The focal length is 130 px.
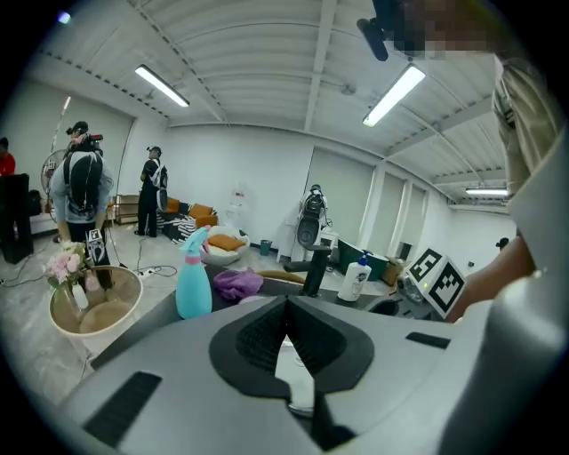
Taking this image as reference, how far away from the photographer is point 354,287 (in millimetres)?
433

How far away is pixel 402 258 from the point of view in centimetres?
279.0

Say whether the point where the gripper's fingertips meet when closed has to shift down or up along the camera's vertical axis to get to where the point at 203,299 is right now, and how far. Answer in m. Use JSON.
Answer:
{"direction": "down", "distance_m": 0.100}

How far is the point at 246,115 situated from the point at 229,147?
809mm

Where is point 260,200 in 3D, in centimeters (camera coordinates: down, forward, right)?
(-60.5, 282.8, -49.8)

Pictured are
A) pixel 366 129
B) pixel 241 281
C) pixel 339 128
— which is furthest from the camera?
pixel 339 128

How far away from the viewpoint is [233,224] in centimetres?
254.0

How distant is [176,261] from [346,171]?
368.3cm

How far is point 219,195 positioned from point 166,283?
2206 mm

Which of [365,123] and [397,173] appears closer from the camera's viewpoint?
[365,123]

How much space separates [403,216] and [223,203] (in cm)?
437.3

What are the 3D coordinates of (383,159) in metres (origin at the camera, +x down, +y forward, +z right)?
(-1.605, 2.495, 2.310)

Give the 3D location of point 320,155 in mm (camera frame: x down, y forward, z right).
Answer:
(-1667, 2766, 825)

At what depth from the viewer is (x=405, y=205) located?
2.670m

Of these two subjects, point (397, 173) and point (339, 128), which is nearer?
point (339, 128)

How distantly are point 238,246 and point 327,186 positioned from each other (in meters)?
2.248

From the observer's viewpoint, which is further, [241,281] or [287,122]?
[287,122]

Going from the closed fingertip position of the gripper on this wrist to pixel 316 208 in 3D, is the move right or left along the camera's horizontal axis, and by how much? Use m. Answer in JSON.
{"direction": "right", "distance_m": 0.510}

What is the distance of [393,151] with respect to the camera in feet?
7.052

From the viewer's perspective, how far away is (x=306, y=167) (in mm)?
2701

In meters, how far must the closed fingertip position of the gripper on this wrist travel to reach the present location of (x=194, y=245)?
0.225

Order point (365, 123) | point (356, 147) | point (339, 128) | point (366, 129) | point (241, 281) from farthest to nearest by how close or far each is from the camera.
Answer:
point (356, 147)
point (339, 128)
point (366, 129)
point (365, 123)
point (241, 281)

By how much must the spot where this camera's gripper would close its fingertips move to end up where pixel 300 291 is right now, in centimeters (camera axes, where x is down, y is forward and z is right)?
(17.6, 34.6, 5.3)

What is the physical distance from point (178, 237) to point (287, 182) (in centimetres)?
247.7

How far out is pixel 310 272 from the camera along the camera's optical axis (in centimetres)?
43.2

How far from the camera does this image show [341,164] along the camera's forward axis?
2777 millimetres

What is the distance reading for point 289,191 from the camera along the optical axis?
2785mm
